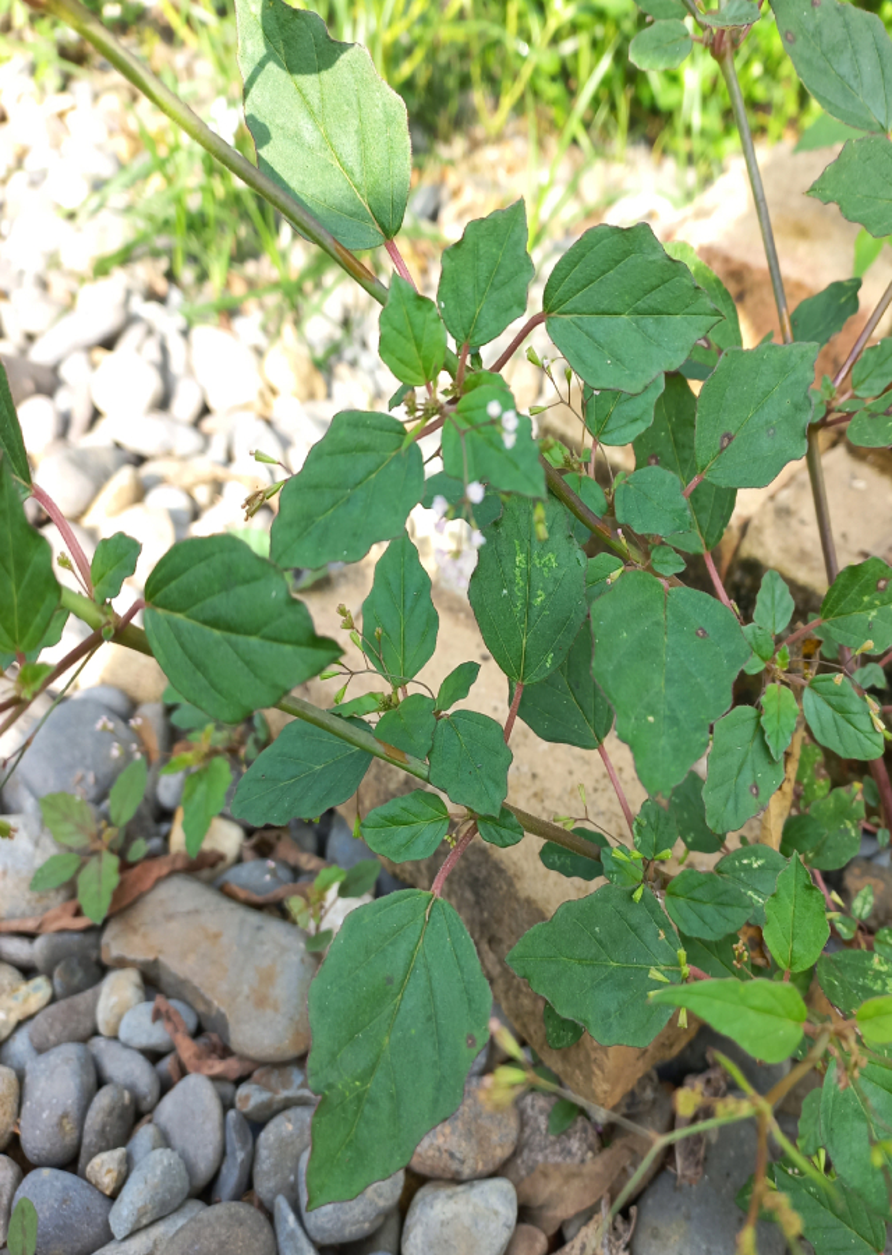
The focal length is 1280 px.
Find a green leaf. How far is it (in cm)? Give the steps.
Position in the image: (390, 1038)
Edge pixels: (346, 1197), (429, 895)
Size in the image = sqrt((429 - 346)^2 + (1197 - 895)^2) = 313 px
True size: about 5.9 cm
Depth = focal length * true size / size in the image = 1280 * 5.9 / 313 = 24.1 cm
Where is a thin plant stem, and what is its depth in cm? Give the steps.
Position in the image: (756, 190)
Edge pixels: (725, 48), (789, 343)
Size in the image = sqrt((789 - 725)^2 + (343 - 48)^2) = 302 px
True size: about 7.3 cm
Depth = focal length * true size / size in the image = 1280 * 7.3 / 302 = 30.9 cm
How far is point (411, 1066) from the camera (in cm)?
24.2
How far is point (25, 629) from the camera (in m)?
0.215
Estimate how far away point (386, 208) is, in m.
0.248
